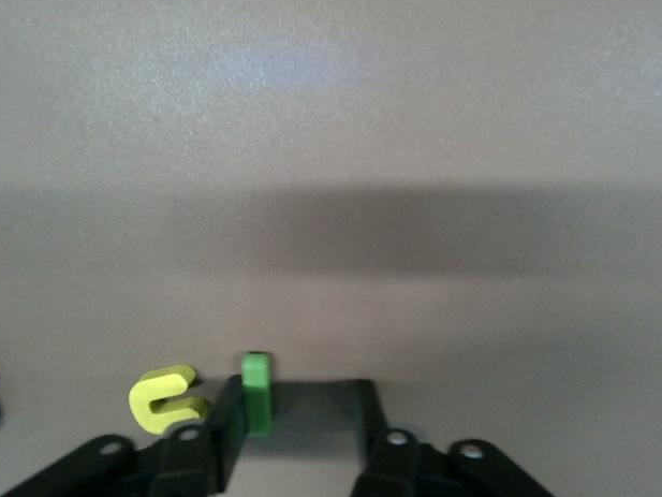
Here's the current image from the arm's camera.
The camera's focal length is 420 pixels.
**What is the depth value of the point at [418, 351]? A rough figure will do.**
6 in.

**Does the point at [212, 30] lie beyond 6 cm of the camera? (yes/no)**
Yes.

